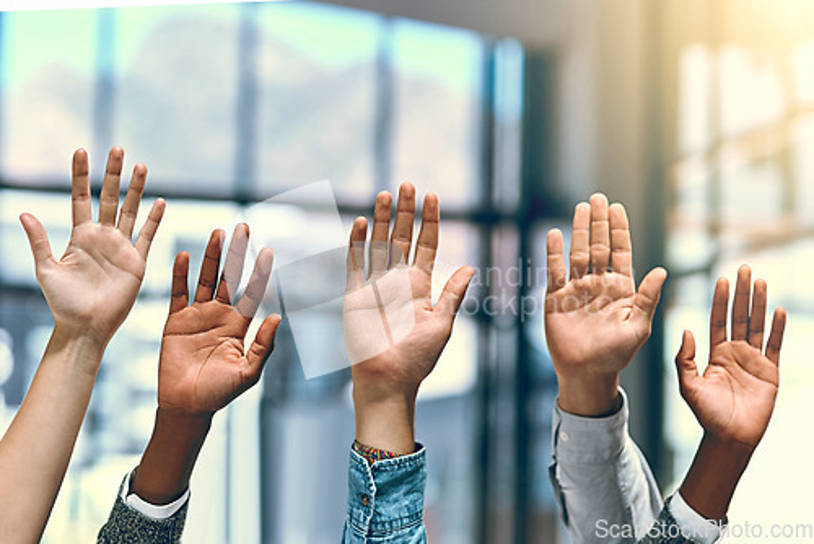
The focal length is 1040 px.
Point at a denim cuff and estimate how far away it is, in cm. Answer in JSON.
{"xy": [386, 492], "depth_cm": 92.3}
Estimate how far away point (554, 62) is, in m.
1.233
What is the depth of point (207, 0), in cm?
123.8
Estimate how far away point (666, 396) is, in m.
1.213
